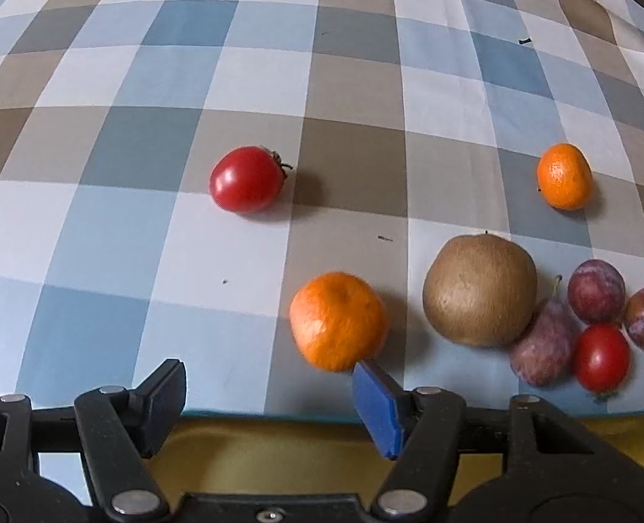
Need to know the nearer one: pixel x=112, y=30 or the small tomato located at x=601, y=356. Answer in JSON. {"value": "small tomato located at x=601, y=356"}
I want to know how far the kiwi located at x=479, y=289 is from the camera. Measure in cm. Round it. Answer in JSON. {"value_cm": 19}
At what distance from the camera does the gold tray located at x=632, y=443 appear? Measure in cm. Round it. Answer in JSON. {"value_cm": 20}
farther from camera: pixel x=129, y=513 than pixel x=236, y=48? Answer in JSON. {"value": false}
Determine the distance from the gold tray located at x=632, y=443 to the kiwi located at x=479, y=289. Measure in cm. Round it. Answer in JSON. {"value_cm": 15}
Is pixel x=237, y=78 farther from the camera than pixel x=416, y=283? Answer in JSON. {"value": true}
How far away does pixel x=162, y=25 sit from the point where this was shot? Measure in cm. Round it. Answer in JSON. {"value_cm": 30}
